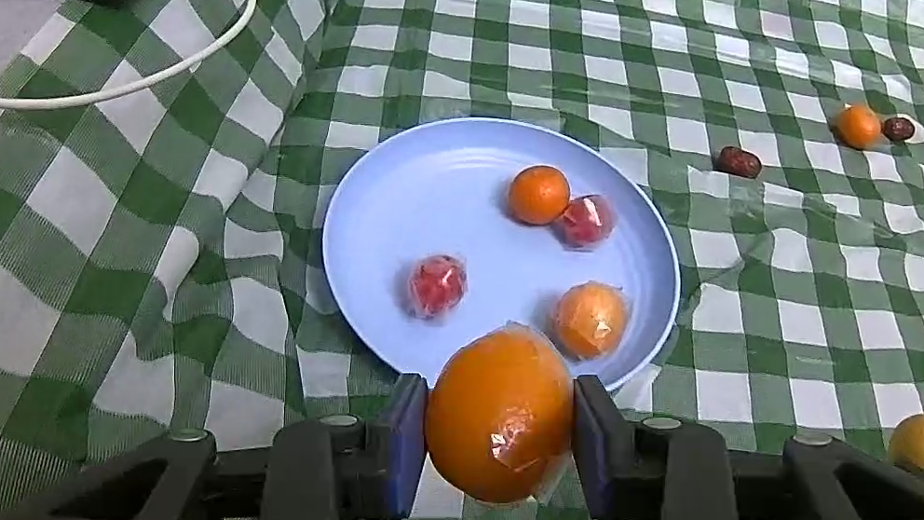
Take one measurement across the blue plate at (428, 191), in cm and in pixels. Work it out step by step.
Physical size ≈ 20.0 cm
Edges: (322, 248), (677, 257)
Size in pixels = sqrt((677 - 322)^2 + (257 - 248)^2) = 355 px
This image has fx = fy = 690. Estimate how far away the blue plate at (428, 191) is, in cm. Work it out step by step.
Distance = focal length * physical size / size in pixels = 690 * 20.0 / 355 = 38.9 cm
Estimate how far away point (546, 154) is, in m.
0.440
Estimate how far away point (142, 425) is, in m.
0.200
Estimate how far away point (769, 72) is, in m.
0.572
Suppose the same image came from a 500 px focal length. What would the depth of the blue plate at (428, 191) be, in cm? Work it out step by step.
Distance = focal length * physical size / size in pixels = 500 * 20.0 / 355 = 28.2 cm
